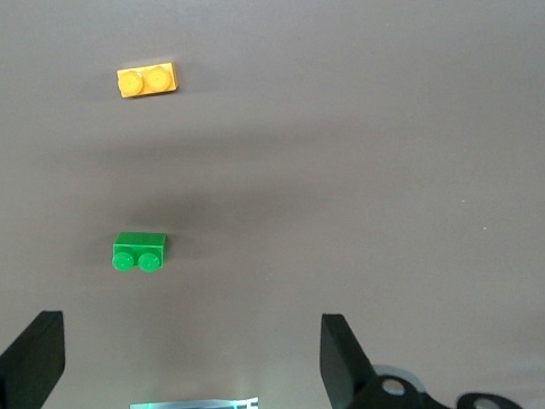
Find the offset of the yellow block from the fingertip point, expressed in the gripper frame. Give it in centimetres.
7.4 cm left, 12.0 cm up and 33.2 cm forward.
Suppose you drive the end effector forward by 70 cm. Would you still come up short of the green two-stud brick?
No.
